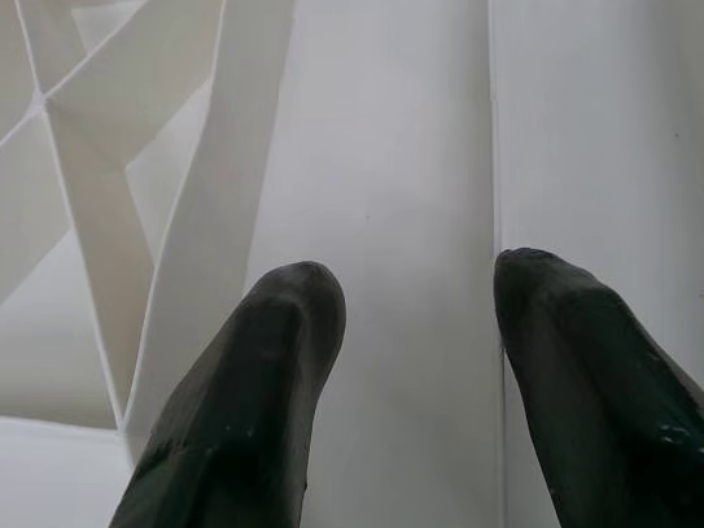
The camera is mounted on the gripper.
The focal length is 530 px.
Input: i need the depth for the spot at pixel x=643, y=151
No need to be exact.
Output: 144 mm
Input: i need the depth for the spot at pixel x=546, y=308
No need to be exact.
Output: 77 mm
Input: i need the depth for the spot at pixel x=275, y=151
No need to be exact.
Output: 179 mm
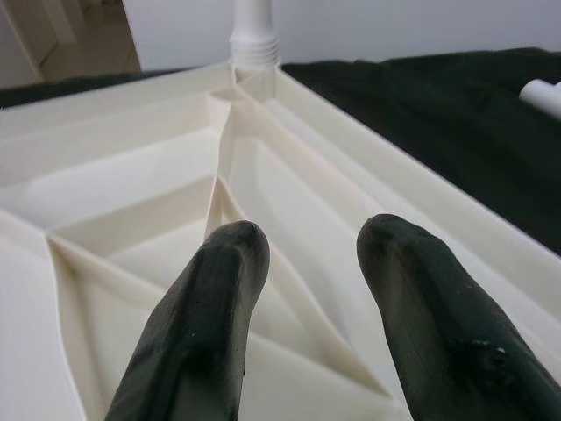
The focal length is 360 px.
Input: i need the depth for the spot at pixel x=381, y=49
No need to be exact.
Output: 430 mm
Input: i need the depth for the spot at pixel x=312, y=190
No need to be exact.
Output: 242 mm
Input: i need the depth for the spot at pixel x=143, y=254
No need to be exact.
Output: 191 mm
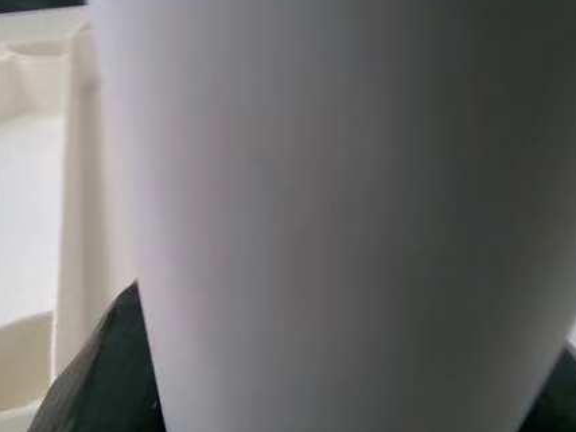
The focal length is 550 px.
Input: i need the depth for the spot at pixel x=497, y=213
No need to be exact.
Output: 46 mm
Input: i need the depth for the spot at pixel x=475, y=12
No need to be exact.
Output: 37 mm
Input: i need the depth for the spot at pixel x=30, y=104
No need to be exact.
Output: 285 mm
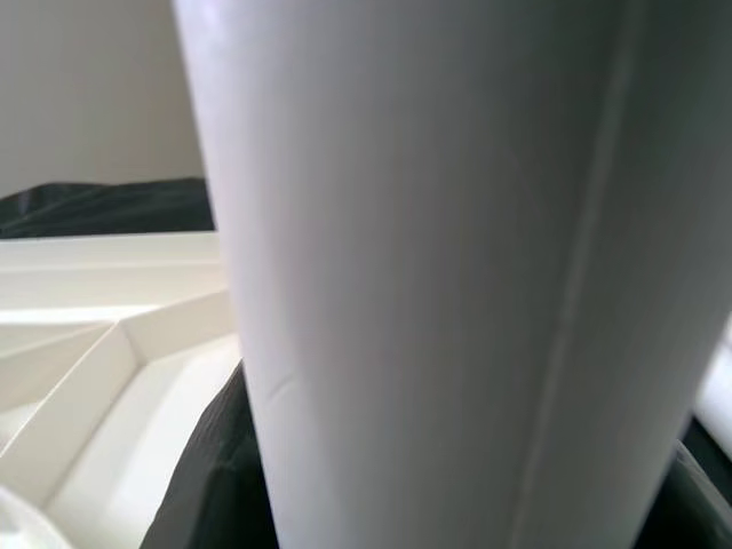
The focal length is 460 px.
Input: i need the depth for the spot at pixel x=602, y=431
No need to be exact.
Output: 54 mm
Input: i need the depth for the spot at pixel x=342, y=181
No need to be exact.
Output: 43 mm
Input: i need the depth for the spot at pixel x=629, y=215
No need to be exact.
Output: 43 mm
